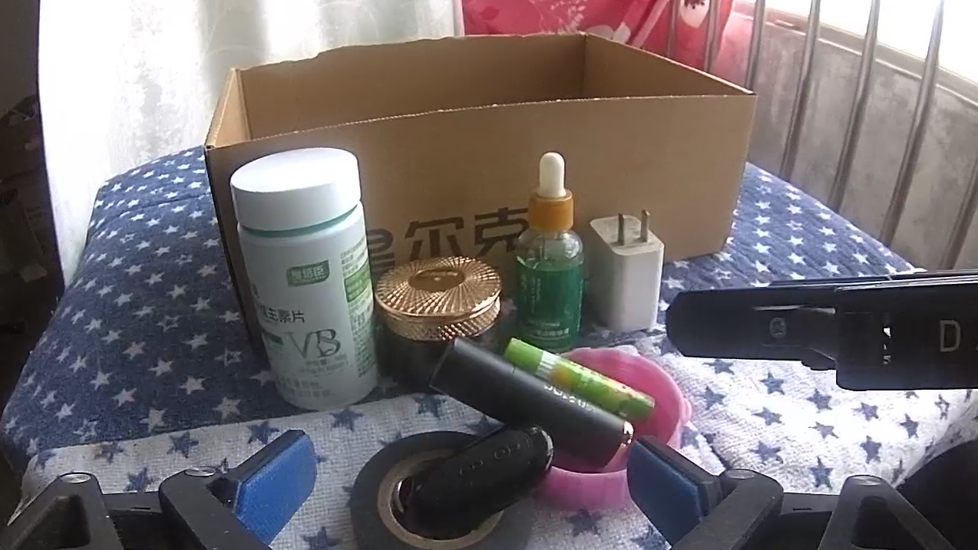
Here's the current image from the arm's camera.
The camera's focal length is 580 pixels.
Query: With scissors working down from the picture's top, which of the gold-lidded jar or the white bottle @ (297, 201) do they reach first?
Result: The white bottle
Query: After a 180-degree roll of the camera about its lens axis, is the white charger plug pictured to the left or right of the gold-lidded jar?
Result: Left
Query: A point further along the ray from the gold-lidded jar past the white charger plug lies on which side of the white charger plug, left or right?
Result: Right
